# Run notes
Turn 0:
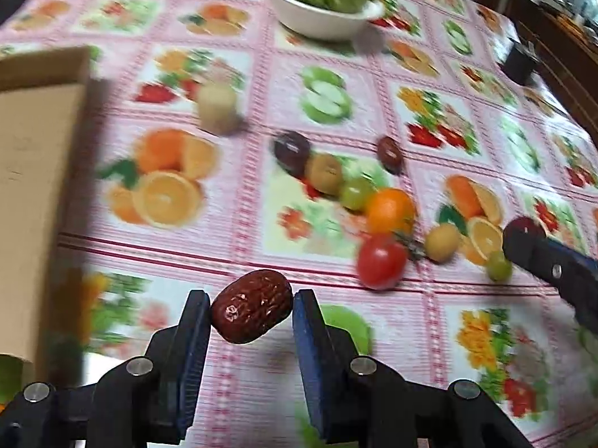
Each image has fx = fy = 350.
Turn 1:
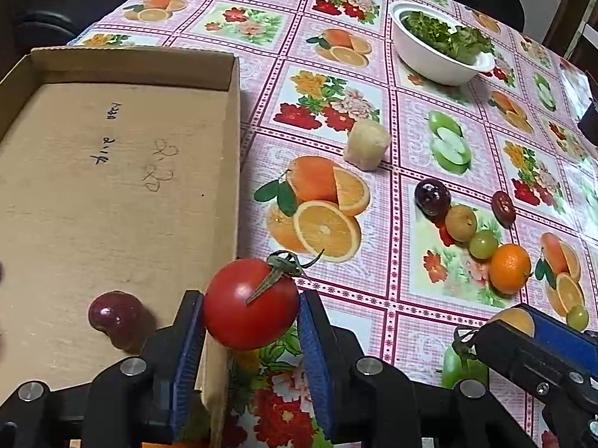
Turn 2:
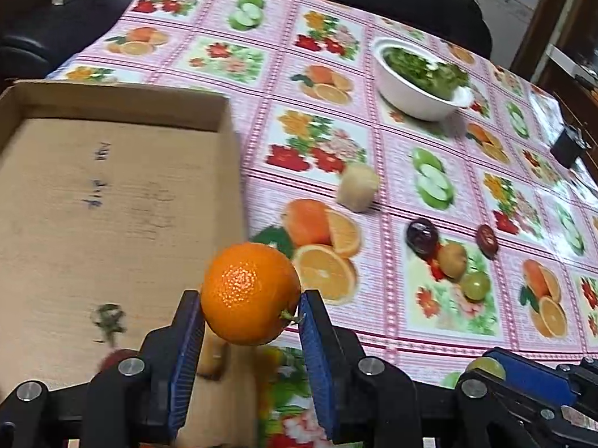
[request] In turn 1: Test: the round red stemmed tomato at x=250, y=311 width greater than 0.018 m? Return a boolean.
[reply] true
